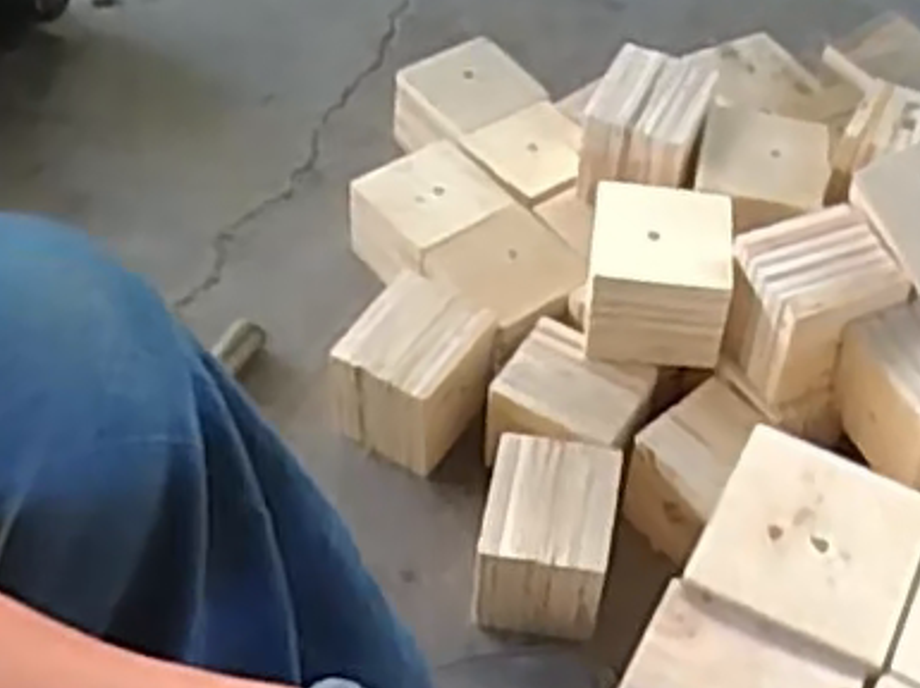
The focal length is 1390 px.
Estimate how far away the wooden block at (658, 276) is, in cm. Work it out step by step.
Edge pixels: (658, 187), (658, 367)
True size ≈ 12.3 cm
Size in pixels = 367 - 187 = 180 px
Depth = focal length × true size / size in pixels = 1390 × 12.3 / 180 = 95.0 cm
